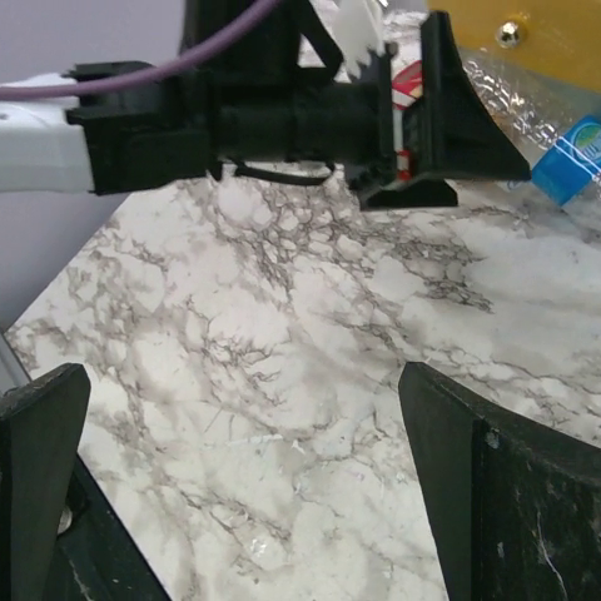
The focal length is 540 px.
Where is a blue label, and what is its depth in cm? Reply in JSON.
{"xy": [587, 149], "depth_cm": 41.5}
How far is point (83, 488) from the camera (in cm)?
58.7
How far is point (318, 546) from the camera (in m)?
0.446
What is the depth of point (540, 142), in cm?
44.6
